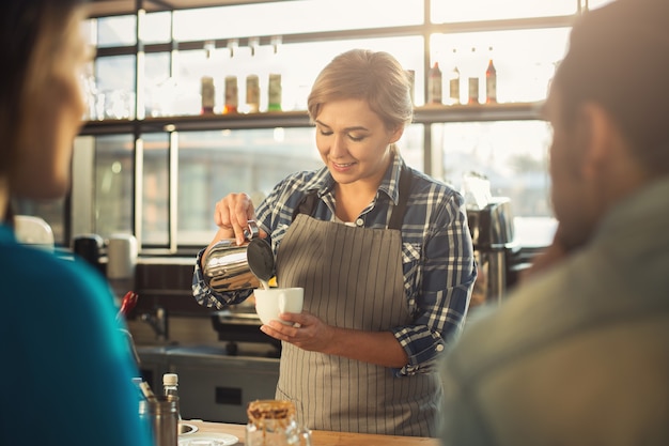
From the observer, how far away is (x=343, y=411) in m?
2.13

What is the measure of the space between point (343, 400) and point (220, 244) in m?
0.52

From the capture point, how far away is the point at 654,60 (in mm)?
729

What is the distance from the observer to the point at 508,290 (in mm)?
3617

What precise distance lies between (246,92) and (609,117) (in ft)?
11.9

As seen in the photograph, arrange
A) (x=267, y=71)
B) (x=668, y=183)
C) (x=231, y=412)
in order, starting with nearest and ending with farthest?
(x=668, y=183)
(x=231, y=412)
(x=267, y=71)

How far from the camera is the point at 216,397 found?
3.71m

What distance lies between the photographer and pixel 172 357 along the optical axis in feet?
12.5

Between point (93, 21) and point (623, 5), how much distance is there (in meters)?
4.68

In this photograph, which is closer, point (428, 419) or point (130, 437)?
point (130, 437)

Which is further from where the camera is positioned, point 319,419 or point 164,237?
point 164,237

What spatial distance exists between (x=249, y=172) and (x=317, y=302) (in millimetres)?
2565

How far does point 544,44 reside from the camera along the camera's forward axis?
13.6 feet

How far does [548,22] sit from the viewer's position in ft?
13.2

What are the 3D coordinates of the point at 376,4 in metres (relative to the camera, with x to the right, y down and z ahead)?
(0.23, -1.16, 4.46)

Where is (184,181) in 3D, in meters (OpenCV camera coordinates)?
(-0.86, -0.24, 4.82)

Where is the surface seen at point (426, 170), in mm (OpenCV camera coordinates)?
(460, -261, 4164)

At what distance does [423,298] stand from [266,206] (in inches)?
22.1

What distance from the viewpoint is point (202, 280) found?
2.30 m

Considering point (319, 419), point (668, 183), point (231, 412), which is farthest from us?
point (231, 412)

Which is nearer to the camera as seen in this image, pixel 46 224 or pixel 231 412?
pixel 231 412

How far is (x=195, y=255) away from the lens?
4.62 meters

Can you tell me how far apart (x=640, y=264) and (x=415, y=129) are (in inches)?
146
